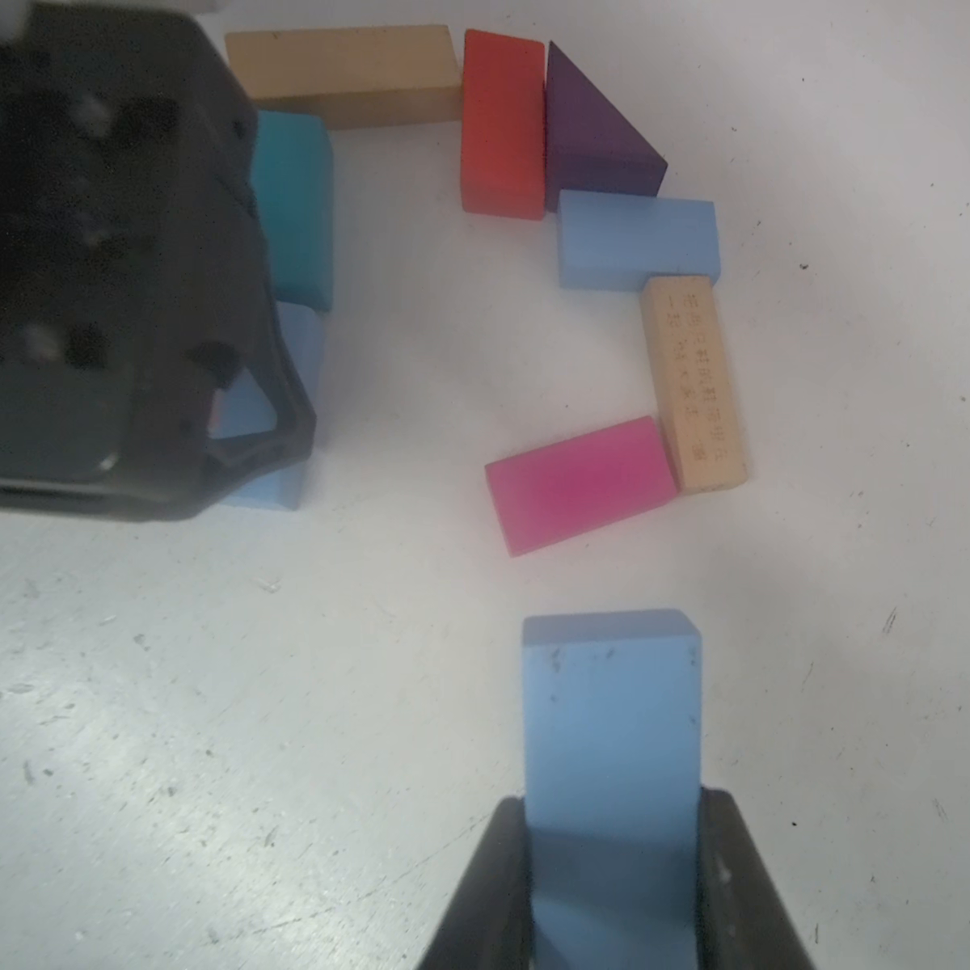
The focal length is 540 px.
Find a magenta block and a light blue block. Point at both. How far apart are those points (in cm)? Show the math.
Magenta block: pixel (592, 479), depth ≈ 17.3 cm
Light blue block: pixel (625, 237), depth ≈ 19.2 cm
Difference in the image plane ≈ 8.1 cm
Depth difference = 19.2 − 17.3 = 1.9 cm
Straight-line distance = √(difference in the image plane² + depth difference²) = √(8.1² + 1.9²) = 8.3 cm
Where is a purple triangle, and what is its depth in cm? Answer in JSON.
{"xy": [603, 156], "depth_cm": 18.1}
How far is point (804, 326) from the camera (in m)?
0.224
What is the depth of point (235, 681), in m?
0.160
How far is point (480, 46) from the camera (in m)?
0.190
